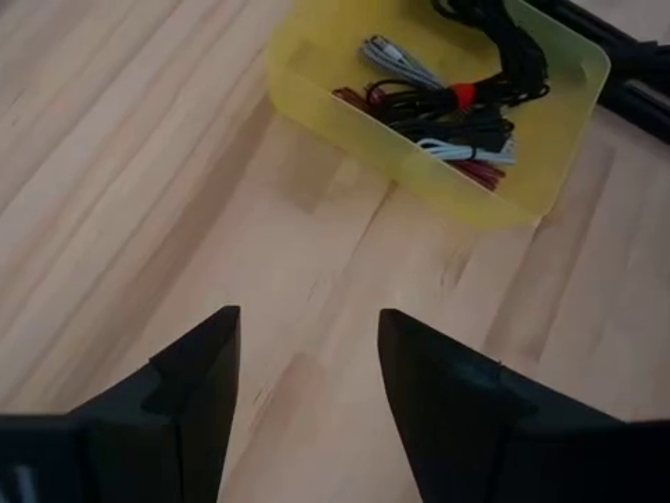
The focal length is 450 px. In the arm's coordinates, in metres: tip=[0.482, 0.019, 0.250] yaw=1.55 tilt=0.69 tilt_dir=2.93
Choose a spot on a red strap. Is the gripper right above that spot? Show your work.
Red strap: at (465, 91)
Going straight down, the gripper lands at: (239, 386)
Offset right in the picture ≈ 0.192 m
Offset up in the picture ≈ 0.251 m
Picture right, in the arm's axes = (cos(yaw), sin(yaw)) = (cos(1.55), sin(1.55)) = (0.021, 1.000)
Picture up, in the arm's axes = (-sin(yaw), cos(yaw)) = (-1.000, 0.021)
Move = offset right · picture right + offset up · picture up = 0.192 · (0.021, 1.000) + 0.251 · (-1.000, 0.021) = (-0.247, 0.197) m
Goal = tip + move = (0.482, 0.019) + (-0.247, 0.197) = (0.235, 0.216) m
Distance to move = √((-0.247)² + 0.197²) = 0.316 m
Lined up (within 0.02 m)? 0.316 ≥ 0.02, so no
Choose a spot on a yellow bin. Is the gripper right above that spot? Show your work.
Yellow bin: at (314, 60)
Going straight down, the gripper lands at: (239, 386)
Offset right in the picture ≈ 0.062 m
Offset up in the picture ≈ 0.295 m
Picture right, in the arm's axes = (cos(yaw), sin(yaw)) = (cos(1.55), sin(1.55)) = (0.021, 1.000)
Picture up, in the arm's axes = (-sin(yaw), cos(yaw)) = (-1.000, 0.021)
Move = offset right · picture right + offset up · picture up = 0.062 · (0.021, 1.000) + 0.295 · (-1.000, 0.021) = (-0.294, 0.068) m
Goal = tip + move = (0.482, 0.019) + (-0.294, 0.068) = (0.188, 0.087) m
Distance to move = √((-0.294)² + 0.068²) = 0.302 m
Lined up (within 0.02 m)? 0.302 ≥ 0.02, so no
